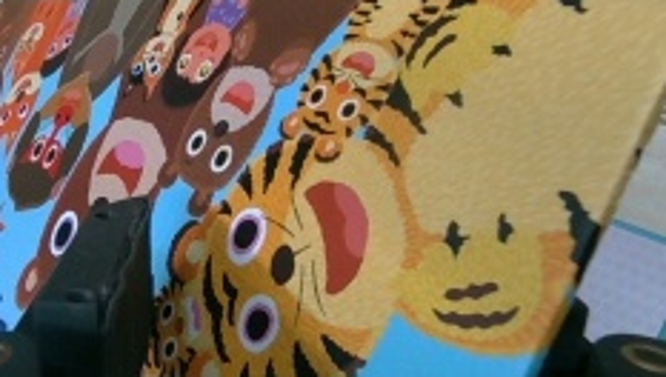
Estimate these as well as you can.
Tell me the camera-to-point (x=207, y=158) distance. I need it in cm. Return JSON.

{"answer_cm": 11.1}

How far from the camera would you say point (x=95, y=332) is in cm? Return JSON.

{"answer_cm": 6.9}

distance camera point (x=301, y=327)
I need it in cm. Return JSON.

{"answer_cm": 8.1}

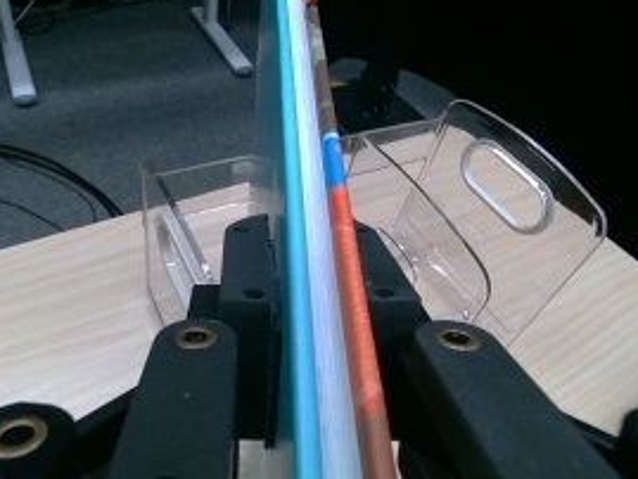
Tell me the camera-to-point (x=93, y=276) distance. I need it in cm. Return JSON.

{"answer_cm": 38.6}

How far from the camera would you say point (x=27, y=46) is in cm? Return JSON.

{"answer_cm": 172.3}

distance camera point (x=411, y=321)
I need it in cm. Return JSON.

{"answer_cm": 8.1}

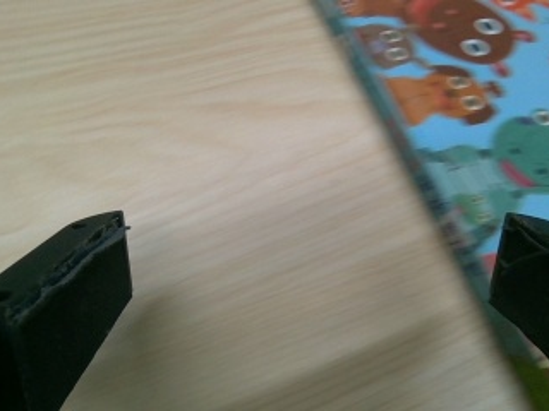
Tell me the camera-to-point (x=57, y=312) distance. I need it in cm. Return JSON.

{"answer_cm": 6.3}

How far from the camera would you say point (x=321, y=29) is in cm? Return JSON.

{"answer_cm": 15.9}

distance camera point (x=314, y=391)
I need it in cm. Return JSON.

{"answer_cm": 9.9}

